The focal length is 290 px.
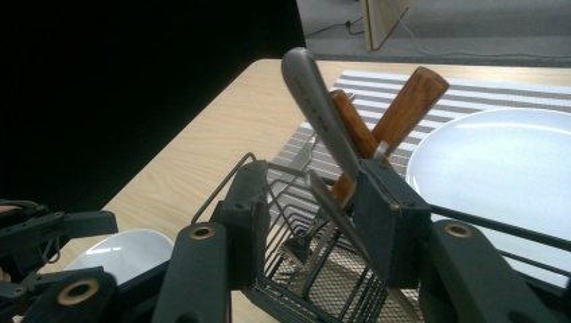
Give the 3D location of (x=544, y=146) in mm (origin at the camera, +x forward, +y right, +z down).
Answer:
(288, 259, -17)

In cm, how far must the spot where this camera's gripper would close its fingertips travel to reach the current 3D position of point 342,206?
3.8

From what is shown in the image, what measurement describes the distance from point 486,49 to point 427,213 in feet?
5.895

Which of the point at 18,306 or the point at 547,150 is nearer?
the point at 18,306

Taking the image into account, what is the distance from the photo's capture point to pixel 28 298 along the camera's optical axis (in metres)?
0.203

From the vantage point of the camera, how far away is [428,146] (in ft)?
1.065

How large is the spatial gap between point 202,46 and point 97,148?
1.831 ft

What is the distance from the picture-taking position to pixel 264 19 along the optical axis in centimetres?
139.2

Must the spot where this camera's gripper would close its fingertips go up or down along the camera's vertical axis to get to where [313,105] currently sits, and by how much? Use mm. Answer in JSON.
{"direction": "up", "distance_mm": 34}

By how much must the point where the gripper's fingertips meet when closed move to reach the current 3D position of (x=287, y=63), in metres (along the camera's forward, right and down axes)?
(0.017, -0.008, -0.052)

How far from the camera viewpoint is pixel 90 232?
272mm

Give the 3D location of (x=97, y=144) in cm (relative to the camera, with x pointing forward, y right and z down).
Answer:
(92.2, -59.5, -5.8)

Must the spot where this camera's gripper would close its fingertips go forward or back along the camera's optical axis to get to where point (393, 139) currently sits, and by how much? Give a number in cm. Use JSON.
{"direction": "forward", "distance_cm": 3.2}

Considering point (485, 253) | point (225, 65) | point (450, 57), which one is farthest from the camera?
point (450, 57)

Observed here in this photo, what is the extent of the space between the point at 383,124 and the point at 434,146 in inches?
8.43

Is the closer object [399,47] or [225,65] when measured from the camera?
[225,65]

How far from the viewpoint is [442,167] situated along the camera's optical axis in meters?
0.310

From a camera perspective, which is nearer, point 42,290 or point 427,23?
point 42,290

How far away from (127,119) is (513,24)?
1901 mm

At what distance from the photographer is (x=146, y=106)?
1.009 m

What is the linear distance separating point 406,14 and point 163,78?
5.434 feet

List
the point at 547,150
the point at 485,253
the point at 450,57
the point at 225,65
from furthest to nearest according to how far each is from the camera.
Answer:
the point at 450,57
the point at 225,65
the point at 547,150
the point at 485,253

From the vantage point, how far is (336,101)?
136 millimetres

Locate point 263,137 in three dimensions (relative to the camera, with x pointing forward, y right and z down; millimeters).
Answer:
(452, -33, -39)

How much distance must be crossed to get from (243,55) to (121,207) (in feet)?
3.496

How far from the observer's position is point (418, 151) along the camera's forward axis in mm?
320

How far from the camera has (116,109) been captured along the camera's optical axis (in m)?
0.937
